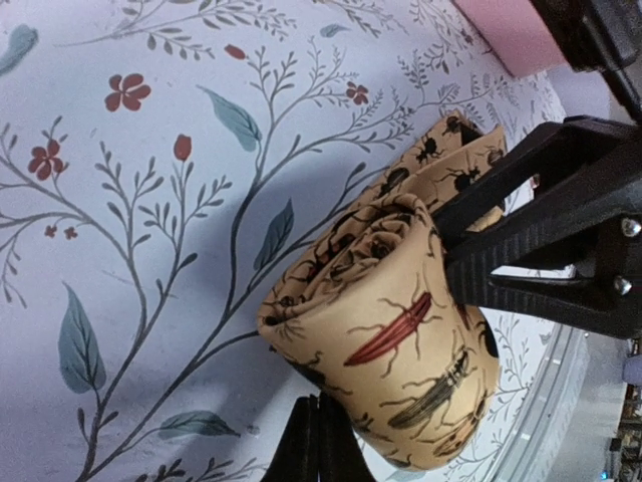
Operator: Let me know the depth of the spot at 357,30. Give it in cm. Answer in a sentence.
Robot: The spot at 357,30 sits 16.7 cm from the camera.
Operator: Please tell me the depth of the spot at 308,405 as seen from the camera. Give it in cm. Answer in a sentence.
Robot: Looking through the camera, the spot at 308,405 is about 8.4 cm away.
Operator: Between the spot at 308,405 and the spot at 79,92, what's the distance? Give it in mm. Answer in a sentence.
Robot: The spot at 79,92 lies at a distance from the spot at 308,405 of about 121 mm.
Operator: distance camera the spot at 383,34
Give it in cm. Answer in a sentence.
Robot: Measured from the camera, the spot at 383,34 is 17.9 cm away.
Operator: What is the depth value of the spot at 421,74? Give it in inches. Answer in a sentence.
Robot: From where the picture was taken, the spot at 421,74 is about 7.5 in away.
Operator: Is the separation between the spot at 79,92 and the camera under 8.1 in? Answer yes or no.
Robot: yes
